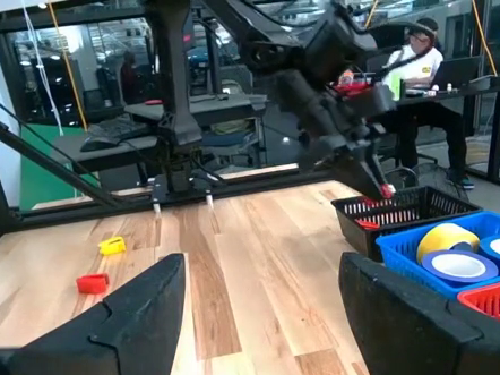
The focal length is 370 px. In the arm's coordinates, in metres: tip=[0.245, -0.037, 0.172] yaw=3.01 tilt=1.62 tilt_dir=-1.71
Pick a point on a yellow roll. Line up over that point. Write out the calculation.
Yellow roll: pixel (448, 233)
Where the gripper would land: below the image
Gap right in the image ≈ 0.203 m
Gap up in the image ≈ 0.258 m
Image right, in the arm's axes = (cos(yaw), sin(yaw)) = (cos(3.01), sin(3.01)) = (-0.991, 0.131)
Image up, in the arm's axes = (-sin(yaw), cos(yaw)) = (-0.131, -0.991)
Move = gap right · image right + gap up · image up = 0.203 · (-0.991, 0.131) + 0.258 · (-0.131, -0.991) = (-0.235, -0.229) m
Target = tip + move = (0.245, -0.037) + (-0.235, -0.229) = (0.010, -0.266) m
Length of the move = √((-0.235)² + (-0.229)²) = 0.328 m
Lined up before the move (within 0.02 m)? 0.328 ≥ 0.02, so no
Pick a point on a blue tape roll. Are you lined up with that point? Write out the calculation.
Blue tape roll: pixel (458, 266)
Where the gripper would land: below the image
Gap right in the image ≈ 0.185 m
Gap up in the image ≈ 0.208 m
Image right, in the arm's axes = (cos(yaw), sin(yaw)) = (cos(3.01), sin(3.01)) = (-0.991, 0.131)
Image up, in the arm's axes = (-sin(yaw), cos(yaw)) = (-0.131, -0.991)
Move = gap right · image right + gap up · image up = 0.185 · (-0.991, 0.131) + 0.208 · (-0.131, -0.991) = (-0.211, -0.182) m
Target = tip + move = (0.245, -0.037) + (-0.211, -0.182) = (0.034, -0.219) m
Length of the move = √((-0.211)² + (-0.182)²) = 0.279 m
Lined up (within 0.02 m)? 0.279 ≥ 0.02, so no
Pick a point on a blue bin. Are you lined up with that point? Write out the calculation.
Blue bin: pixel (486, 224)
Where the gripper would land: below the image
Gap right in the image ≈ 0.268 m
Gap up in the image ≈ 0.294 m
Image right, in the arm's axes = (cos(yaw), sin(yaw)) = (cos(3.01), sin(3.01)) = (-0.991, 0.131)
Image up, in the arm's axes = (-sin(yaw), cos(yaw)) = (-0.131, -0.991)
Move = gap right · image right + gap up · image up = 0.268 · (-0.991, 0.131) + 0.294 · (-0.131, -0.991) = (-0.304, -0.256) m
Target = tip + move = (0.245, -0.037) + (-0.304, -0.256) = (-0.059, -0.293) m
Length of the move = √((-0.304)² + (-0.256)²) = 0.397 m
Lined up (within 0.02 m)? 0.397 ≥ 0.02, so no
